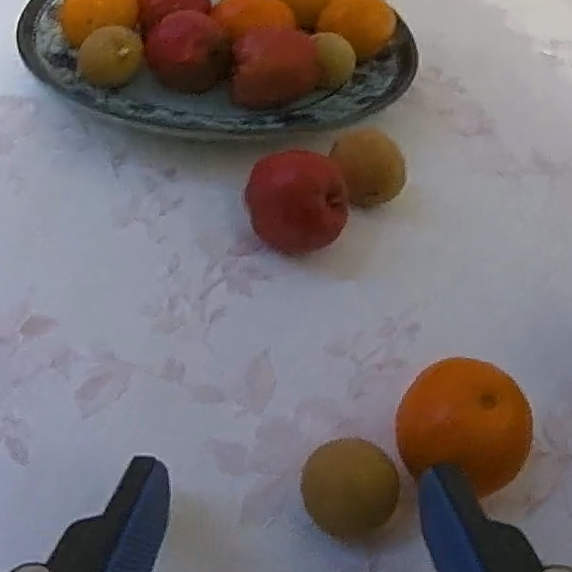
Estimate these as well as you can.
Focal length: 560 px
Would the red apple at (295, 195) have to shift left in the image to move horizontally toward the orange at (462, 413)? no
If this picture were projected onto a translucent screen, which side would the orange at (462, 413) be on for someone watching from behind it: left or right? left
